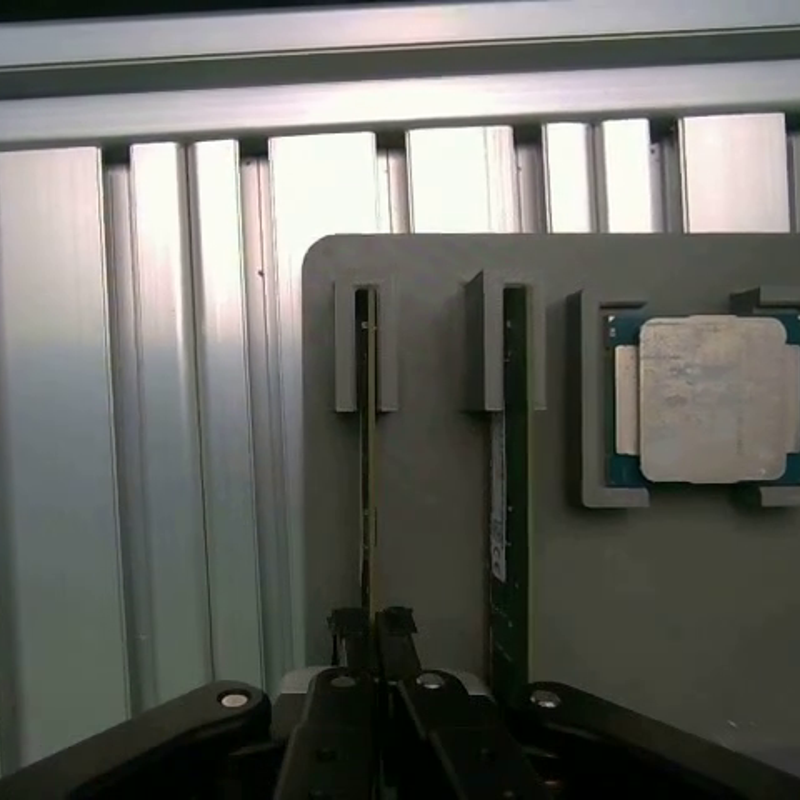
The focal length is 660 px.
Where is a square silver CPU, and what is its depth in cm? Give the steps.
Pixel: (710, 400)
Opposite edges: (720, 315), (720, 482)
Apparent size = 482 - 315 = 167 px
Actual size ~ 4.3 cm
Distance from the camera = focal length * actual size / apparent size = 660 * 4.3 / 167 = 17.0 cm
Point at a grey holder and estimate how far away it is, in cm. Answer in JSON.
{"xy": [437, 534], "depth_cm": 18.0}
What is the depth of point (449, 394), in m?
0.180
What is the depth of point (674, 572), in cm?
18.0
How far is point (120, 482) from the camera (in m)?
0.191
